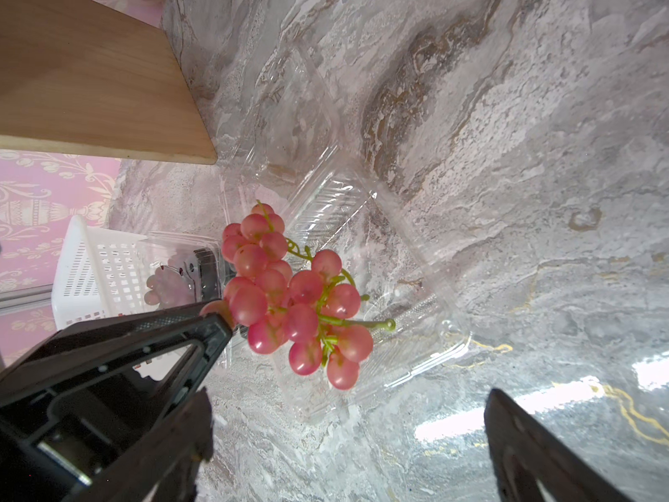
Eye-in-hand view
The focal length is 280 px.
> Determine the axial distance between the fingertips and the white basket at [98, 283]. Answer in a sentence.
Projected onto the approach axis, the distance from the fingertips to the white basket at [98, 283] comes to 22.7 centimeters.
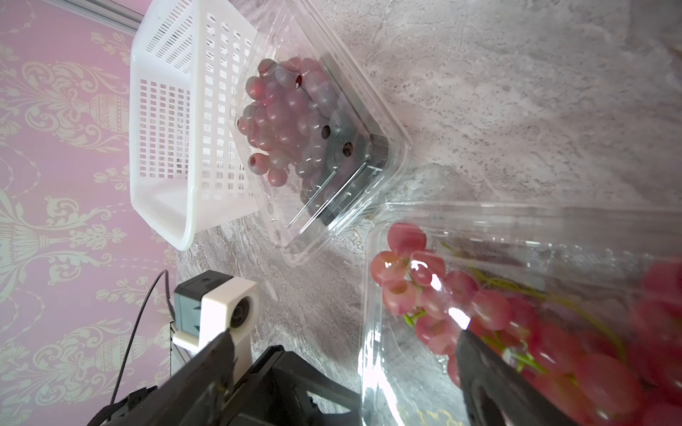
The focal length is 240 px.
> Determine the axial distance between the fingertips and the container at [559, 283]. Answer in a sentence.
Projected onto the approach axis, the distance from the fingertips to the container at [559, 283] comes to 3.9 centimeters.
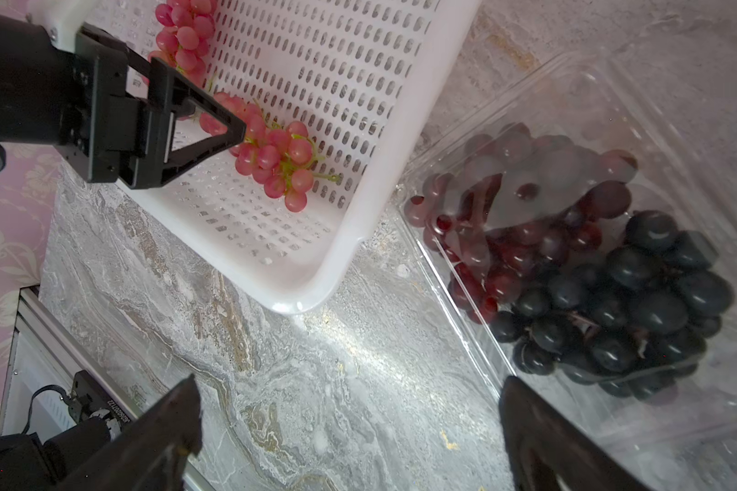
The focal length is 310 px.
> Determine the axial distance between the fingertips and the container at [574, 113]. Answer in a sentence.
Projected onto the approach axis, the distance from the fingertips to the container at [574, 113] comes to 14.9 centimeters.
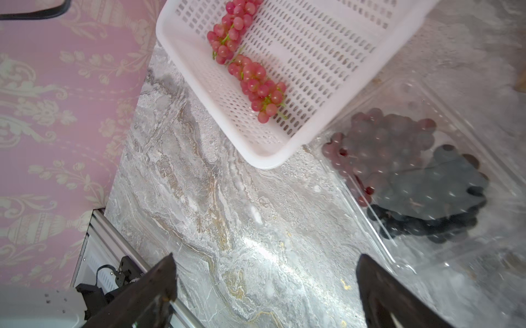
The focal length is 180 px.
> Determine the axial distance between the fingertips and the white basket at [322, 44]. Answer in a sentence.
Projected onto the approach axis, the distance from the fingertips to the white basket at [322, 44] comes to 28.7 centimeters.
